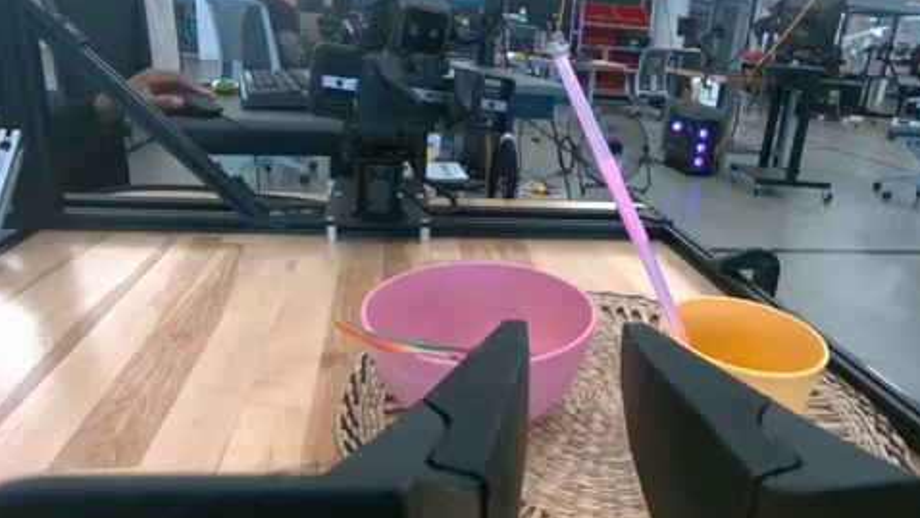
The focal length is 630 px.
Gripper needs to go left or right to reach the lilac straw?
Right
What's the sideways correction so the jaws line up with the yellow cup (cm)?
Right 11.5 centimetres
The pink bowl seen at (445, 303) right of the gripper? True or false?
False
From the tips of the fingers, how far forward along the approach axis is the yellow cup (cm)?
About 21.3 centimetres
Along the line the hand is pointing, how far ahead of the fingertips does the pink bowl lie (cm)?
About 32.0 centimetres
How far away does the lilac straw sit from the point where this was shot (cm)?
About 29.0 centimetres
